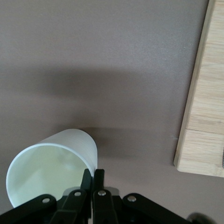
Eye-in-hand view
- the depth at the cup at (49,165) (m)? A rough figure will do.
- around 0.20 m
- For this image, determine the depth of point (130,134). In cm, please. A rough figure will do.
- around 22 cm
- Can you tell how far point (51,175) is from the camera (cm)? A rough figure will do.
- around 20 cm
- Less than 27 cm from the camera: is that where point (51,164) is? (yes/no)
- yes
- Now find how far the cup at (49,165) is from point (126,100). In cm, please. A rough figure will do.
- around 12 cm
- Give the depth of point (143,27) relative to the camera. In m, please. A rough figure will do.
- around 0.19 m
